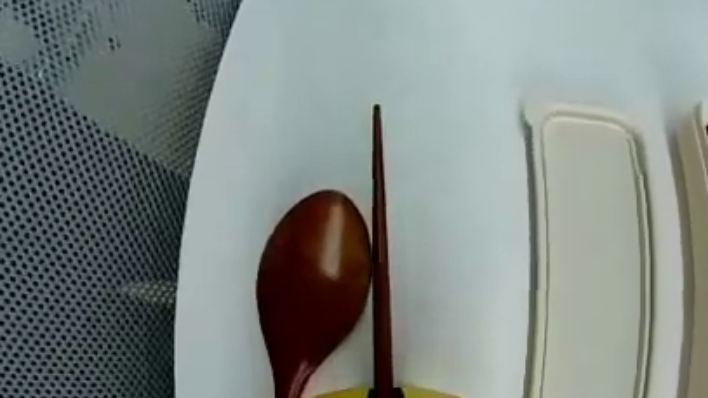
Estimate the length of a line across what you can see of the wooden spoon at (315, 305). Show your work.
True size ~ 3.8 cm
Opposite edges: (258, 305), (364, 305)
Size in the image = 364 - 258 = 106 px
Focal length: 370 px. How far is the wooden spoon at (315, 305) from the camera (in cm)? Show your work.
Depth = focal length * true size / size in the image = 370 * 3.8 / 106 = 13.3 cm
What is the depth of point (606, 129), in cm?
13.8
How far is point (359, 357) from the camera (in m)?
0.128
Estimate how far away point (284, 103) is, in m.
0.152
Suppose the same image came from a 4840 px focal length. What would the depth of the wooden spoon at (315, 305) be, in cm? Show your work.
Depth = focal length * true size / size in the image = 4840 * 3.8 / 106 = 173.5 cm
